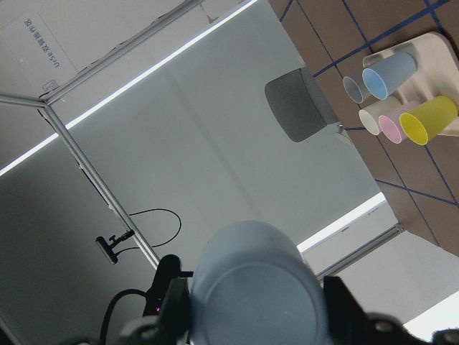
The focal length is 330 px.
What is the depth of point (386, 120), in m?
0.761
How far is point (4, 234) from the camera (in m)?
2.253
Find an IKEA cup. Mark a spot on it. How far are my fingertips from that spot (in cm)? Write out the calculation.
Where the fingertips would meet: pixel (256, 295), depth ≈ 16.0 cm
IKEA cup: pixel (424, 121), depth ≈ 63.9 cm
Ahead = object depth - fingertip depth = 63.9 - 16.0 = 47.9 cm
Right of the fingertips ≈ 35.8 cm
Down from the fingertips ≈ -15.4 cm
Straight-line distance = sqrt(ahead^2 + right^2 + down^2) = sqrt(47.9^2 + 35.8^2 + (-15.4)^2) = 61.8 cm
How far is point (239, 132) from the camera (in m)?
2.213
